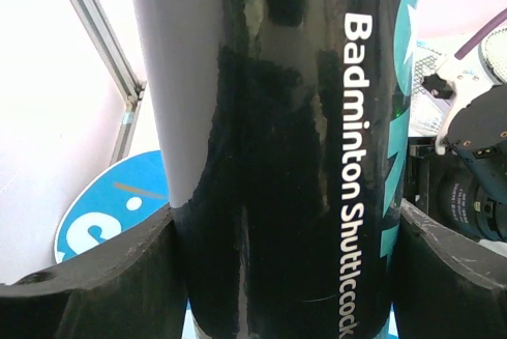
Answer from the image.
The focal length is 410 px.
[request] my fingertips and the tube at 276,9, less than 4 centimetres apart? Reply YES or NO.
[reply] NO.
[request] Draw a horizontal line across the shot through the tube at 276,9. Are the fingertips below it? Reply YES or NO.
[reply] YES.
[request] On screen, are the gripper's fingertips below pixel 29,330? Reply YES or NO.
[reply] NO.
